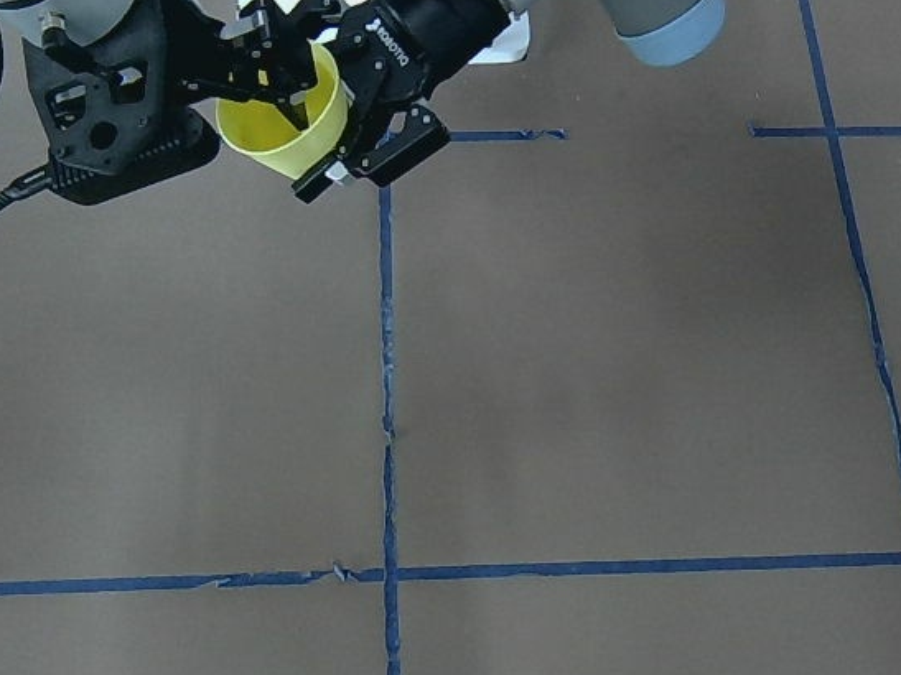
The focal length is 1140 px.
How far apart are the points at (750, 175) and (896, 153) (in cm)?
13.6
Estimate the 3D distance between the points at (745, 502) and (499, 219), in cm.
31.5
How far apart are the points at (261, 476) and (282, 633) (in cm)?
12.2
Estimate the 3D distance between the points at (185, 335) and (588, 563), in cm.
36.8
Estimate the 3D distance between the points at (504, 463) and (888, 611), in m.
0.305
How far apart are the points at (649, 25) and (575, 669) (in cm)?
45.2
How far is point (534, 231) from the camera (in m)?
0.964
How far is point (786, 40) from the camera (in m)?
1.065
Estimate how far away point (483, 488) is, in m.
0.867
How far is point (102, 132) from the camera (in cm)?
55.0
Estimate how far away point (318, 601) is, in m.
0.822
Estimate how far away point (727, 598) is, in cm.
84.0
